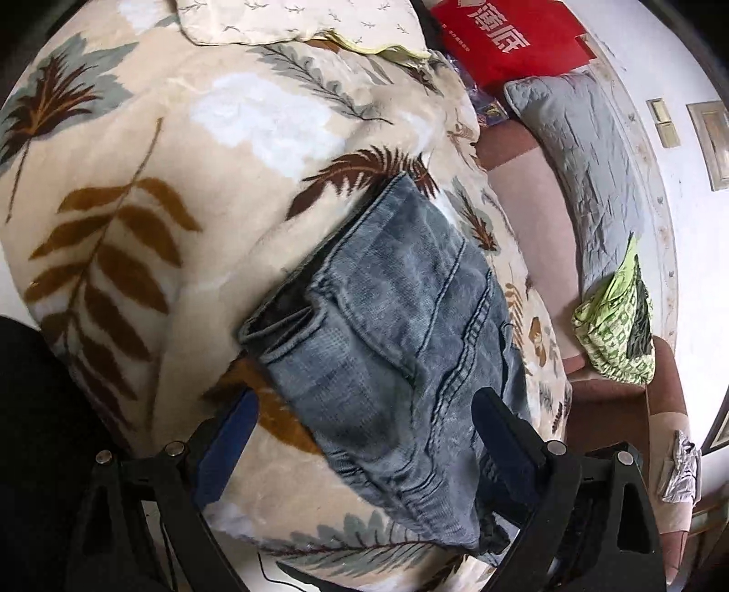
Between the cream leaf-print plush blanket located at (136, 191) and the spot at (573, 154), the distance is 72.9 centimetres.
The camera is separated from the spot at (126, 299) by 7.7 centimetres.
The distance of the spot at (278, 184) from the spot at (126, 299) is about 9.1 centimetres.
